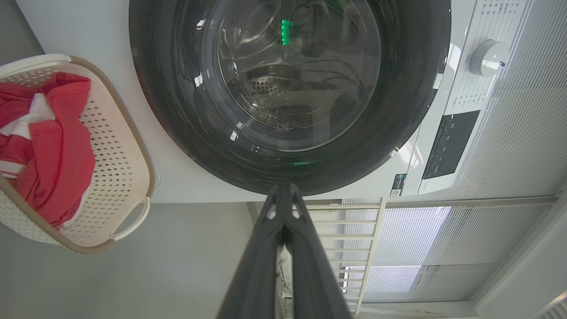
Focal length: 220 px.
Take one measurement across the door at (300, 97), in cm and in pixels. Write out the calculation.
Actual span ≈ 46.2 cm
Edges: (145, 97), (433, 97)
Span in pixels = 433 − 145 = 288 px
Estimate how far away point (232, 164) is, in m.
0.42
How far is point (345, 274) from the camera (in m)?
2.05
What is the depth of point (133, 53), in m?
0.32
